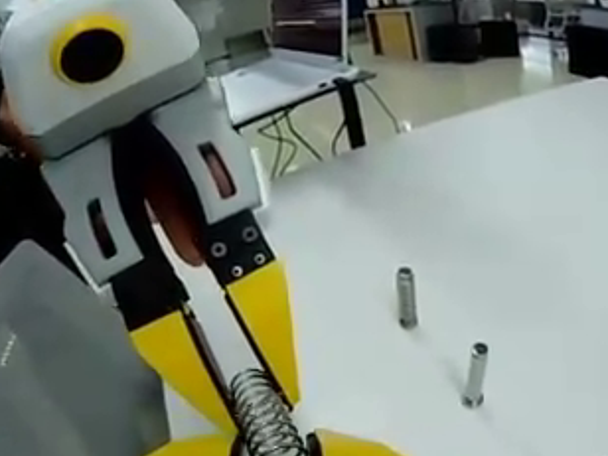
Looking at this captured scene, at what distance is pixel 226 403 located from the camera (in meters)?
0.13

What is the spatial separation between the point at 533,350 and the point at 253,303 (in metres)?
0.27

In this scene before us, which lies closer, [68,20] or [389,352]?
[68,20]

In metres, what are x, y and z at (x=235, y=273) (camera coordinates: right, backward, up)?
(-0.023, -0.138, -0.015)

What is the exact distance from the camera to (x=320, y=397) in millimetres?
306

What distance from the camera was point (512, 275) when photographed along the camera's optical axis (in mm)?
372

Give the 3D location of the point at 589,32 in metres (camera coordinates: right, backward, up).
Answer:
(3.048, -3.303, 2.092)

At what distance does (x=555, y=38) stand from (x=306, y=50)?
17.015 ft

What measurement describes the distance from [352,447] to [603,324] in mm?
318

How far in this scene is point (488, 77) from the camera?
3.74 meters

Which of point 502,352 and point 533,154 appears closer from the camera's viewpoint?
point 502,352

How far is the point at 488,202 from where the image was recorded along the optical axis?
491 mm

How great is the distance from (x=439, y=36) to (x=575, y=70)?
1681 mm

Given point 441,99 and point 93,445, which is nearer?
point 93,445

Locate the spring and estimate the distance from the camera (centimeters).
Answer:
(267, 427), 11.7 centimeters

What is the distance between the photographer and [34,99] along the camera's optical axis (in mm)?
117

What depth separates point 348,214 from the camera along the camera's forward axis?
541 millimetres

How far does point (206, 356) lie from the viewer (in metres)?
0.13
